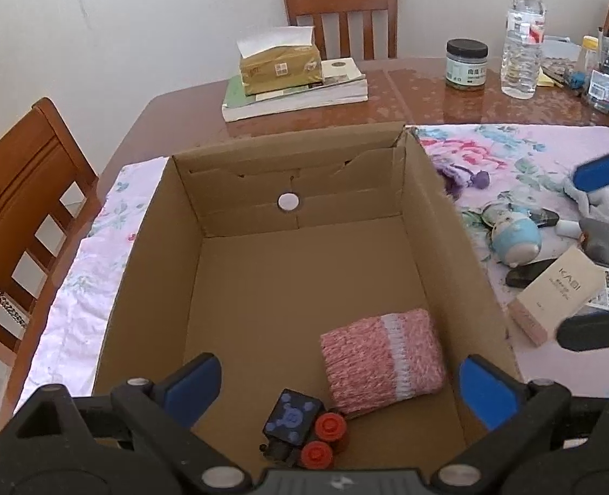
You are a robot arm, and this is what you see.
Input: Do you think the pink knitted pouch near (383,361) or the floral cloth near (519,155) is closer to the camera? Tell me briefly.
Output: Should be the pink knitted pouch.
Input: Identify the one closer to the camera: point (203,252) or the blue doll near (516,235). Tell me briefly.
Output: It's the blue doll near (516,235).
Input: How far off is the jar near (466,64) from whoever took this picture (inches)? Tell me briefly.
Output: 22.6 in, roughly.
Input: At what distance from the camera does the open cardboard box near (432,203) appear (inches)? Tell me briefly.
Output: 11.4 in or so.
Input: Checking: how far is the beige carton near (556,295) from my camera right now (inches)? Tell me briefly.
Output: The camera is 10.3 in from the beige carton near (556,295).
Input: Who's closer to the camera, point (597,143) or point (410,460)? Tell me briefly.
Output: Point (410,460), I think.
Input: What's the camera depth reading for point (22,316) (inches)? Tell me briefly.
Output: I'd say 18.6 in.
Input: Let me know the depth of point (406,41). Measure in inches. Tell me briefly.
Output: Roughly 51.4 in.
